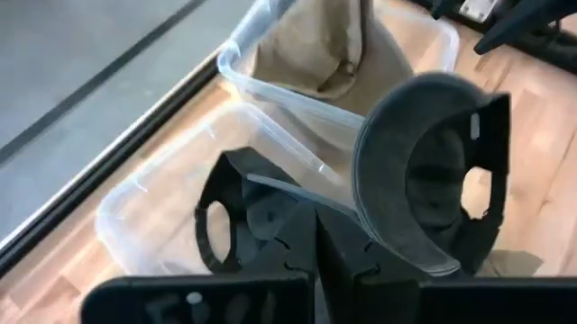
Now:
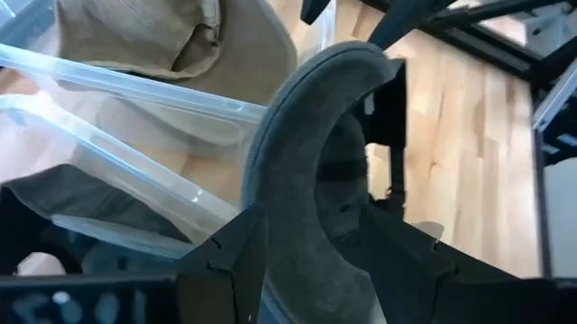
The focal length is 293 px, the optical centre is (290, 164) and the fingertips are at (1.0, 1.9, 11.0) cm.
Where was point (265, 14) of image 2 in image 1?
[395, 54]
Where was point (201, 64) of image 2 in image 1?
[339, 88]
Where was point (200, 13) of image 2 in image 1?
[345, 52]
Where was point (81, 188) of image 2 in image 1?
[260, 162]
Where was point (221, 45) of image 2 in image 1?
[356, 76]
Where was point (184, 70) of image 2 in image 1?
[326, 92]
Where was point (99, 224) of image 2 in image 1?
[275, 181]
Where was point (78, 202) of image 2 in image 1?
[259, 169]
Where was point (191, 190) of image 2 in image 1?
[319, 164]
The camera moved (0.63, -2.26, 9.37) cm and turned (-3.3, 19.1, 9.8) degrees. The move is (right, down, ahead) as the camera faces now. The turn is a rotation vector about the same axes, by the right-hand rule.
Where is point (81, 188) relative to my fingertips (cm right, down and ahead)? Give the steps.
Match in image 1: (260, 162)
Lens distortion: small
Corrected for the turn = (260, 162) rotated by (3.3, -19.1, -9.8) degrees = (153, 159)
Disparity in x = 153 − 81 = 72 px
Pixels from centre = 153 − 290 = -137 px
Depth = (focal length × move right − pixels from centre × move ahead) / disparity = (293 × 0.63 − (-137) × 9.37) / 72 = (184.59 − (-1283.69)) / 72 = 1468.28 / 72 = 20.4 cm
Right of the camera ≈ -14.8 cm
Down from the camera ≈ 1.7 cm
Offset = (right, down, depth) − fingertips = (-14.8, 1.7, 20.4) − (1.0, 1.9, 11.0) = (-15.8, -0.2, 9.4) cm
Is that point where the fingertips would close? no
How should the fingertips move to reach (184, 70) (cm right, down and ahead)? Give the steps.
Match in image 1: (326, 92)
Lens distortion: small, but the parallax is too slight for a reliable depth
Depth ≈ 30.3 cm
Right of the camera ≈ -11.1 cm
Down from the camera ≈ -9.8 cm
Offset = (right, down, depth) − fingertips = (-11.1, -9.8, 30.3) − (1.0, 1.9, 11.0) = (-12.1, -11.7, 19.3) cm
Is that point where the fingertips would close? no
